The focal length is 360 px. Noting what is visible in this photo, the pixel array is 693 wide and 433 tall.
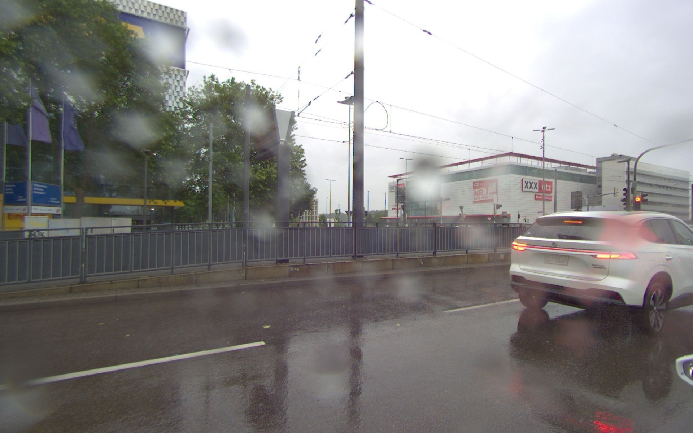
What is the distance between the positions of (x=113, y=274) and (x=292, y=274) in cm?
349

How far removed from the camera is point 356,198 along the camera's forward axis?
9.69 m

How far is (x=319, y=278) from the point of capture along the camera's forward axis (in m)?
8.11

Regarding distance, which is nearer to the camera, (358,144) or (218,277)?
(218,277)

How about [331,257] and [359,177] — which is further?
[359,177]

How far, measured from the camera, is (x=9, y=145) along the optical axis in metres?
27.7

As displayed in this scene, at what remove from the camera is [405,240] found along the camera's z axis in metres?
10.1

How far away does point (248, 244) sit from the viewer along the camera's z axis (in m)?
7.85

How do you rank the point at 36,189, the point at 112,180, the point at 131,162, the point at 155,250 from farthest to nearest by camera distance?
1. the point at 112,180
2. the point at 131,162
3. the point at 36,189
4. the point at 155,250

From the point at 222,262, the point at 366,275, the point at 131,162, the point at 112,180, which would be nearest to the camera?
the point at 222,262

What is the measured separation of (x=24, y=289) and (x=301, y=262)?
4.90m

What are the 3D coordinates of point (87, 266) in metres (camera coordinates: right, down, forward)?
(-4.66, 0.80, 6.34)

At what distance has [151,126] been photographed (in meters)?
28.9

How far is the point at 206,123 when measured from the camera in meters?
7.49

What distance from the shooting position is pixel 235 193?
130 ft

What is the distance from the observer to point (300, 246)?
8.44 meters

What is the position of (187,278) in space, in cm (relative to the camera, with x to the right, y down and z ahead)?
(-322, 114, 707)

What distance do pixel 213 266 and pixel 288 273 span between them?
5.44 feet

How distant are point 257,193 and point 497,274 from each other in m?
32.7

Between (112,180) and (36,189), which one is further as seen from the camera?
(112,180)

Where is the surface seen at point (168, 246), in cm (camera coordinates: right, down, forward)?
(-359, 52, 707)

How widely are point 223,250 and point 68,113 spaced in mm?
29260

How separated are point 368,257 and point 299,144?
33045 millimetres
